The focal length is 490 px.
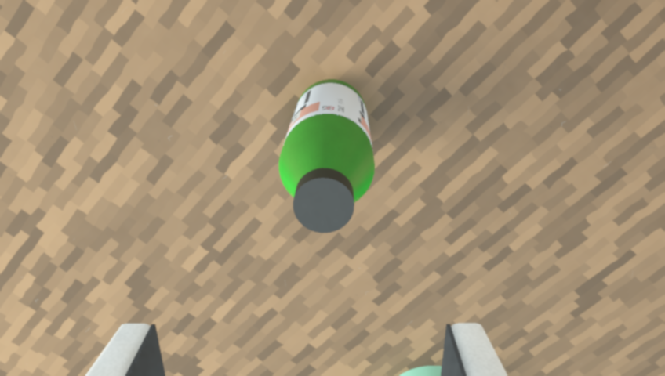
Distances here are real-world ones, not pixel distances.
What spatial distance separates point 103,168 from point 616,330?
1.626 ft

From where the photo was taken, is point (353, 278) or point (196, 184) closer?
point (196, 184)

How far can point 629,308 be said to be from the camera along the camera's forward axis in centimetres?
46.1

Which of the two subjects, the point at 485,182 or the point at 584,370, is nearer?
the point at 485,182

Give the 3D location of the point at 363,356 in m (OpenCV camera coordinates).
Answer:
(0.031, 0.170, 0.492)

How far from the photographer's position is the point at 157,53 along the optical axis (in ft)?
1.227

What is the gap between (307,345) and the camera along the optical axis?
0.488m

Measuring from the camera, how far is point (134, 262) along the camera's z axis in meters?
0.452

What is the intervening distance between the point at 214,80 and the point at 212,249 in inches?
6.07

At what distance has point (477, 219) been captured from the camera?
16.79 inches

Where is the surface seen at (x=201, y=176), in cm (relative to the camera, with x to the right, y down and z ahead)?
(-11.1, -1.0, 41.5)

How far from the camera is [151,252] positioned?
0.447 meters

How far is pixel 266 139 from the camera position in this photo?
40.0cm

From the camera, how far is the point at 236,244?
0.441 meters

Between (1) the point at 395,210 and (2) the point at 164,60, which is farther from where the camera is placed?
(1) the point at 395,210

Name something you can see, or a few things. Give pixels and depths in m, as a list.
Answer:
- bottle (327, 155): 0.255 m

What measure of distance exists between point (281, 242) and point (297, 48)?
171 millimetres

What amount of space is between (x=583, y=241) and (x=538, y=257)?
41 mm
